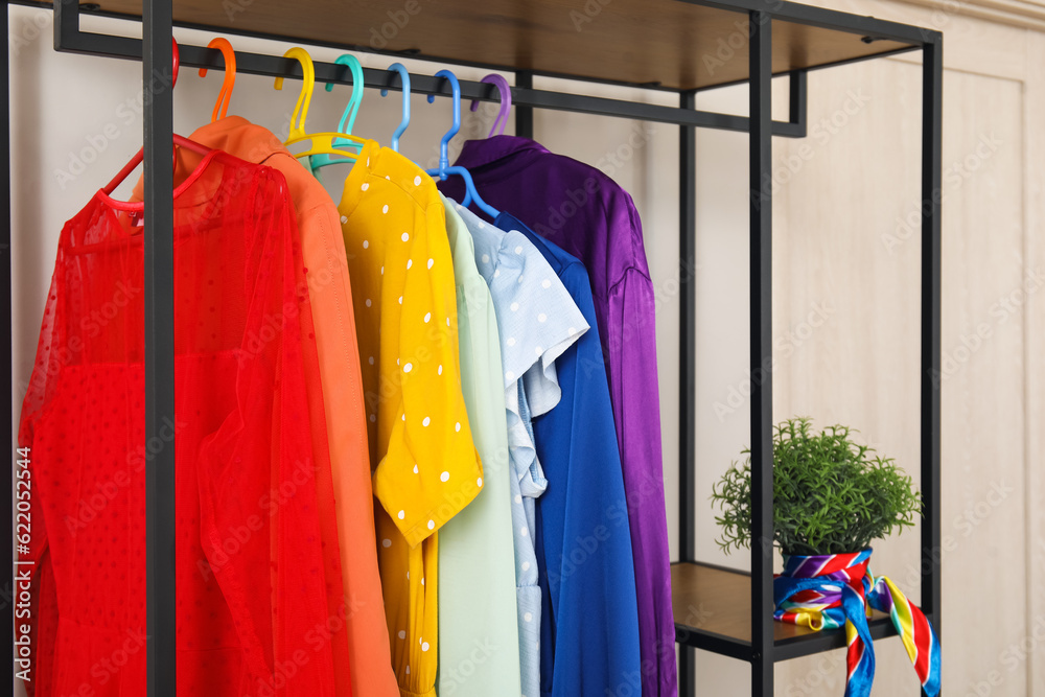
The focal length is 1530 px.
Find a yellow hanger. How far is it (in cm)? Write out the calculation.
Position in the image: (303, 113)
Endpoints: (288, 50), (326, 154)
Size in pixels = √((326 − 288)² + (154 − 50)²) = 111 px
Physical size ≈ 16.3 cm
Depth = focal length × physical size / size in pixels = 1530 × 16.3 / 111 = 224.7 cm
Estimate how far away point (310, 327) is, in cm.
203.1
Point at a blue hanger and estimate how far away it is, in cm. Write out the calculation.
Position in the image: (446, 158)
Endpoints: (439, 71), (469, 205)
Size in pixels = √((469 − 439)² + (205 − 71)²) = 137 px
Physical size ≈ 21.4 cm
Depth = focal length × physical size / size in pixels = 1530 × 21.4 / 137 = 239.0 cm
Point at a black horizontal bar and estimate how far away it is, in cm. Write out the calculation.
Position in the image: (421, 84)
Endpoints: (55, 42), (803, 131)
Size in pixels = √((803 − 55)² + (131 − 42)²) = 753 px
Physical size ≈ 119.3 cm
Depth = focal length × physical size / size in pixels = 1530 × 119.3 / 753 = 242.4 cm
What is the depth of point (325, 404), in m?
2.046
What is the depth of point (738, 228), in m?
3.232
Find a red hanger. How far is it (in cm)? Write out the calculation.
Position in the image: (176, 140)
Endpoints: (111, 192), (176, 42)
Size in pixels = √((176 − 111)² + (192 − 42)²) = 163 px
Physical size ≈ 22.6 cm
Depth = focal length × physical size / size in pixels = 1530 × 22.6 / 163 = 212.1 cm
